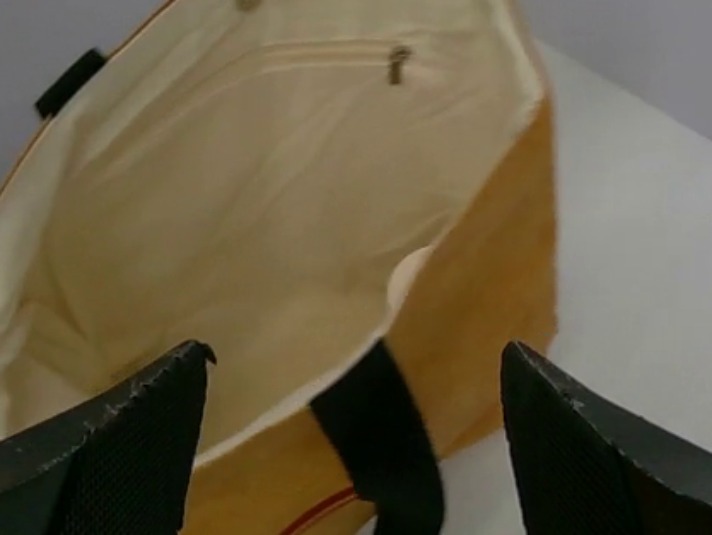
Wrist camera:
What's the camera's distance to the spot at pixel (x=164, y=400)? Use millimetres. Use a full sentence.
The spot at pixel (x=164, y=400) has a depth from the camera of 117mm.
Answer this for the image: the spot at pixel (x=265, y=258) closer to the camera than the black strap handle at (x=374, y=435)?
No.
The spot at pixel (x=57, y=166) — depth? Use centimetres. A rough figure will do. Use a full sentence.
The spot at pixel (x=57, y=166) has a depth from the camera of 31cm.
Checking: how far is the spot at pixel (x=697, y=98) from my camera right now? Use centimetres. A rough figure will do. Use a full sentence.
In camera coordinates, the spot at pixel (x=697, y=98) has a depth of 59cm.
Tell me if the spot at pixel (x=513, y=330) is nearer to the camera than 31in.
Yes.
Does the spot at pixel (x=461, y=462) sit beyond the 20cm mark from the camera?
Yes.
